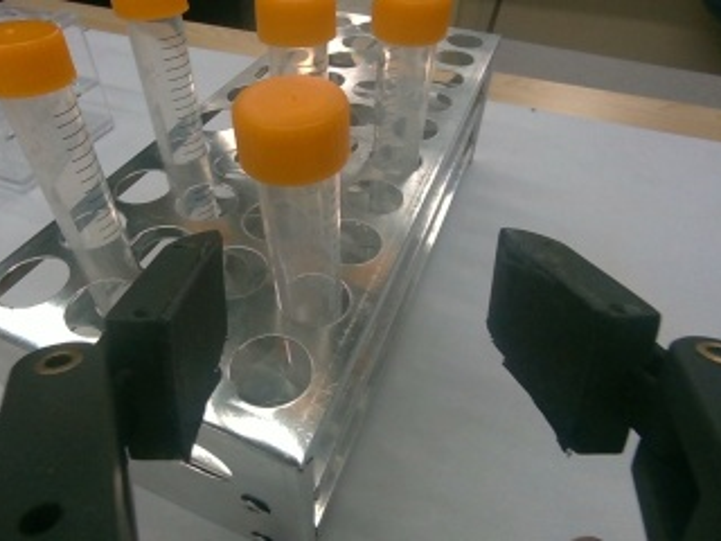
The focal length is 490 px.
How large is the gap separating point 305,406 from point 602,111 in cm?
39.5

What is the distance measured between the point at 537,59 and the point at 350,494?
149.0 centimetres

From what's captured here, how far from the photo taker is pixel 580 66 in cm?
137.7

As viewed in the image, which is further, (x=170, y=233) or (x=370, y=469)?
(x=370, y=469)

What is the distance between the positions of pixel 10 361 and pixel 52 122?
0.207 feet

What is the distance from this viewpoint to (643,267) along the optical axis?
252mm

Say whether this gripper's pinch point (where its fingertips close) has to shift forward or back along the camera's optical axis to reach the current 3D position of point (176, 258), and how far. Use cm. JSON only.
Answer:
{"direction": "back", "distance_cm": 2.7}

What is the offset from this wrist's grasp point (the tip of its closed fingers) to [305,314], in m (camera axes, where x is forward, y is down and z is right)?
(0.004, 0.004, -0.014)

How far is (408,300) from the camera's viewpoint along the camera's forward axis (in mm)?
216

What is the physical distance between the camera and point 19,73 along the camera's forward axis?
0.100 m

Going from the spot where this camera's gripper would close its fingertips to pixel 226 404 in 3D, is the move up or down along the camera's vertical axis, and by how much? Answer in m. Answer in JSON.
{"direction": "down", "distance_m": 0.022}

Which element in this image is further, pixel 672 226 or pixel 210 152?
pixel 672 226

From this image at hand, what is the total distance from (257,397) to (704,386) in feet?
0.255

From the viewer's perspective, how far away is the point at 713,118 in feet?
1.333

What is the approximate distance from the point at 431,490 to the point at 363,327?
79 millimetres

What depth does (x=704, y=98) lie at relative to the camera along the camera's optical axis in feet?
4.340

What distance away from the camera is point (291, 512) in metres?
0.117

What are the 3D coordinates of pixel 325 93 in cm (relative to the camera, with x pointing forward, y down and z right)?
(8.7, -3.1, -0.6)

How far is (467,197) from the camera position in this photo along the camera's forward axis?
0.284 metres

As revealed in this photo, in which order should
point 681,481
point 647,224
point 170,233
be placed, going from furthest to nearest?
point 647,224 > point 170,233 > point 681,481

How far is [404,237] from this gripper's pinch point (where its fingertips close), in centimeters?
3.7

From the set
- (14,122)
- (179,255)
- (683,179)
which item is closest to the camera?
(179,255)

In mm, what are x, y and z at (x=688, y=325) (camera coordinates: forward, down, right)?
(227, 24, 144)

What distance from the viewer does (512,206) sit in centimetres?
28.1

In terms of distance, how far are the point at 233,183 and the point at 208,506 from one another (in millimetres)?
100

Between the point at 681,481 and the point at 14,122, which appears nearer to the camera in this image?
the point at 681,481

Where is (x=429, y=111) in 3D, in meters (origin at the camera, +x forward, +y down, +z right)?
(0.196, -0.063, 0.027)
